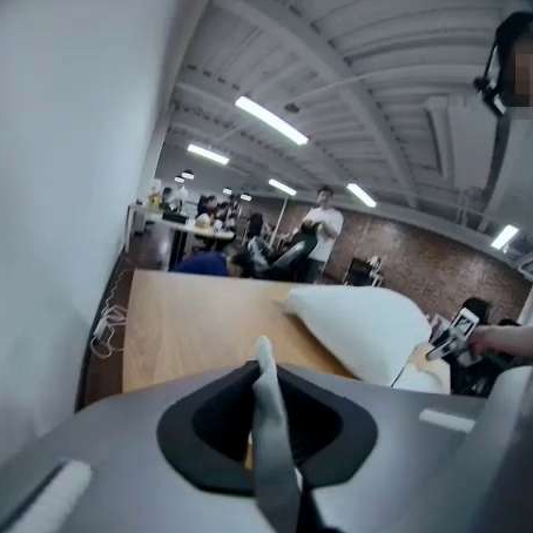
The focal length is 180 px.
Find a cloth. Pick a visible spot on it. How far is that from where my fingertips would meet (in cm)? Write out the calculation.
Where the fingertips would meet: at (269, 358), depth ≈ 11.0 cm
Cloth: at (206, 262), depth ≈ 130.5 cm
Ahead = object depth - fingertip depth = 130.5 - 11.0 = 119.5 cm
Right of the fingertips ≈ -39.8 cm
Down from the fingertips ≈ -16.8 cm
Straight-line distance = √(ahead² + right² + down²) = √(119.5² + (-39.8)² + (-16.8)²) = 127.1 cm
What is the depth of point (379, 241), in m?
4.520
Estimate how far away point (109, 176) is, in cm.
97.0
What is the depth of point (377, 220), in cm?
458.3
